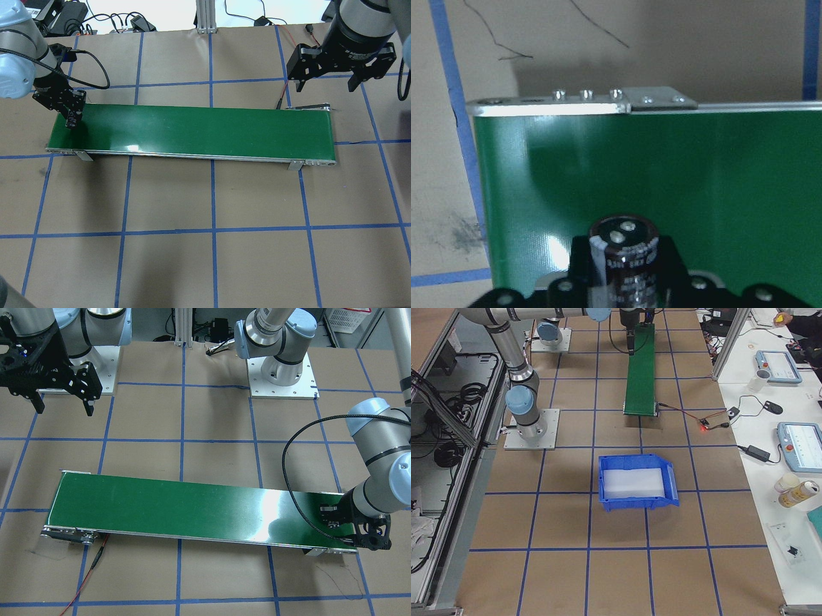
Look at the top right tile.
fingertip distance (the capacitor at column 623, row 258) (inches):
1.2
